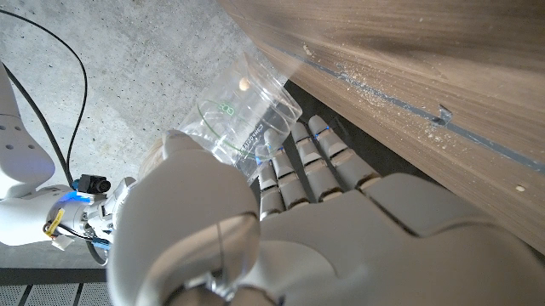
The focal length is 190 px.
What depth does the camera see the point at (230, 40) at (cm)? Answer in a sentence.
=> It's about 80.0 centimeters away.
How much distance separates the camera from the point at (422, 135) (cm)? Answer in a sentence.
=> I'd estimate 28.4 centimeters.
camera to the point at (186, 30) distance pls
Give it in cm. Answer in a sentence.
=> Its depth is about 72.7 centimeters.
